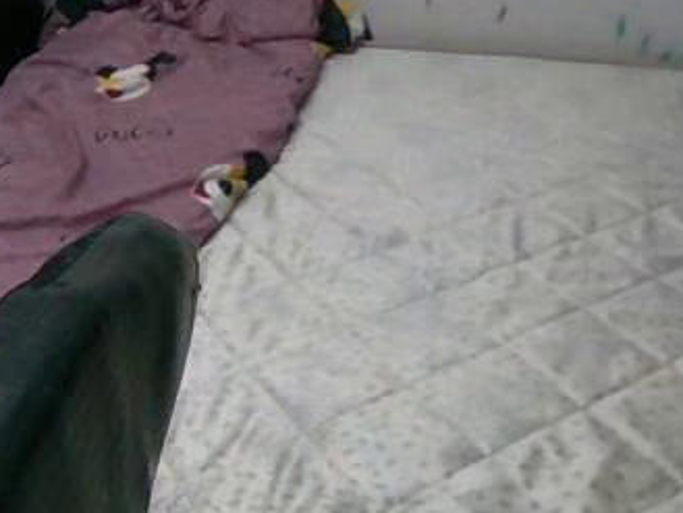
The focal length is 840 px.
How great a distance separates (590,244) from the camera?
33.13 inches

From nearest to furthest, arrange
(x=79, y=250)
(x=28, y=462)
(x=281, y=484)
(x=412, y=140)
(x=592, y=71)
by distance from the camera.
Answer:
1. (x=28, y=462)
2. (x=79, y=250)
3. (x=281, y=484)
4. (x=412, y=140)
5. (x=592, y=71)

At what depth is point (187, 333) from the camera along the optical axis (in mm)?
101

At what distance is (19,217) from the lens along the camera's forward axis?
0.86 meters

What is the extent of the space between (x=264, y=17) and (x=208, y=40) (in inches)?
3.55

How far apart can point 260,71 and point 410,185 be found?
0.33 meters

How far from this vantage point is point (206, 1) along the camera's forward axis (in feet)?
4.30

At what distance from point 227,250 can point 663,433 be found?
451 mm

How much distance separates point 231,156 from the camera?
3.178ft

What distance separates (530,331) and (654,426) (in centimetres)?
14.0

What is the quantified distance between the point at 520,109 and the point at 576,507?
682 mm

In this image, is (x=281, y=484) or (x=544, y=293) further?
(x=544, y=293)

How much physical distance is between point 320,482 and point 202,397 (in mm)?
132

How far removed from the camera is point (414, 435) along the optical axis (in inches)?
24.88

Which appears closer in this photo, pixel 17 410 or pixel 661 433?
pixel 17 410

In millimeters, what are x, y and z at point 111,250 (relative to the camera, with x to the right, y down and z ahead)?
(-22, -1, 85)

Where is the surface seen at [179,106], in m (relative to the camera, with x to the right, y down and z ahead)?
(-0.203, -0.189, 1.078)

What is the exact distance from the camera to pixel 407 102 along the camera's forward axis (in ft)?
3.81

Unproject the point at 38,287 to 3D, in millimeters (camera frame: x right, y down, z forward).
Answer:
(-27, 3, 77)

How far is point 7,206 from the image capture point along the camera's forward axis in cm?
88.6

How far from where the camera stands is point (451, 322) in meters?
0.74

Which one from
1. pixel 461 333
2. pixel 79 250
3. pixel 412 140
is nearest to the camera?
pixel 79 250
